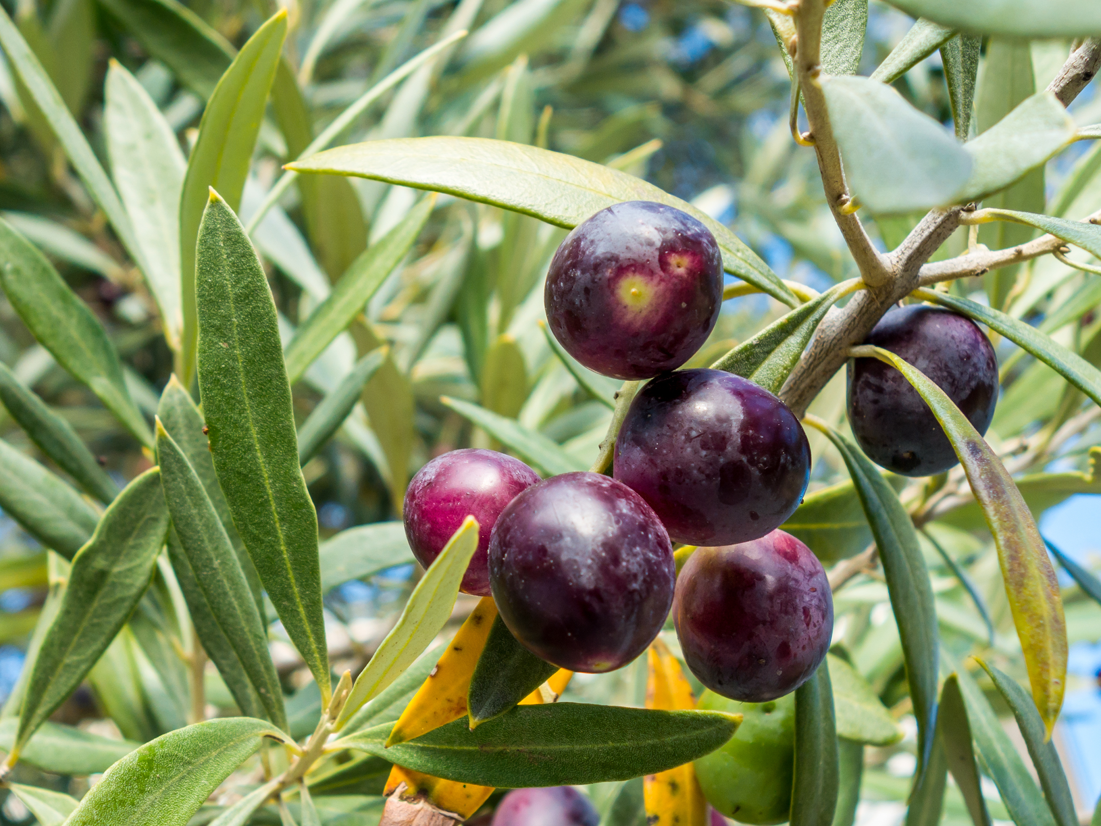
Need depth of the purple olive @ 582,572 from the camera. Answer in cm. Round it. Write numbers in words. twelve centimetres
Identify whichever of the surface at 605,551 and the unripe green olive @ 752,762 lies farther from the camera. the unripe green olive @ 752,762
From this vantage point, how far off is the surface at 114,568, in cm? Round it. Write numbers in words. eighteen centimetres
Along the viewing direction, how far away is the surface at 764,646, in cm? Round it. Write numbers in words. fourteen centimetres
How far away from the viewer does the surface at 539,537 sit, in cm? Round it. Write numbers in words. twelve centimetres
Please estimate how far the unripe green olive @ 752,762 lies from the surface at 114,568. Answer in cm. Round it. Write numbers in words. nine centimetres
